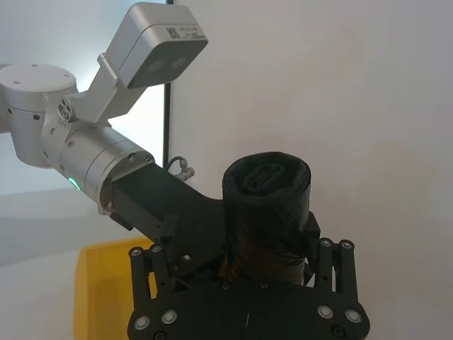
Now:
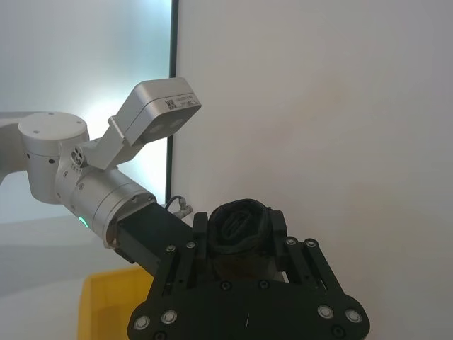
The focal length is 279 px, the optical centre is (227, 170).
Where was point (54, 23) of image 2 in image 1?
out of view
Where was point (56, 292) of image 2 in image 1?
[52, 265]
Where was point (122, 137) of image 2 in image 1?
[115, 78]
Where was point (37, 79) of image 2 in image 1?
[21, 43]
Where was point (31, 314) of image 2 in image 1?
[27, 286]
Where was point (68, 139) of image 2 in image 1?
[54, 92]
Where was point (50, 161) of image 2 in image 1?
[35, 117]
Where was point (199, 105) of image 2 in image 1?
[206, 41]
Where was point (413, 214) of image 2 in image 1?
[432, 175]
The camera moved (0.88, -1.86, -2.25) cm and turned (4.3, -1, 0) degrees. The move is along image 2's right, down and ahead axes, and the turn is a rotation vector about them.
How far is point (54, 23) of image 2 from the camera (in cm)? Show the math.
In image 1: out of view, so can't triangulate
Estimated depth ≈ 67.8 cm
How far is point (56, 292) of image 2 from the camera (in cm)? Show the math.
In image 1: (52, 265)
Lens distortion: small
Without the rotation = (52, 265) rotated by (-4.3, 1, 0) degrees = (54, 288)
Shift in y = 288 - 292 = -4 px, too small to triangulate
Estimated depth ≈ 51.3 cm
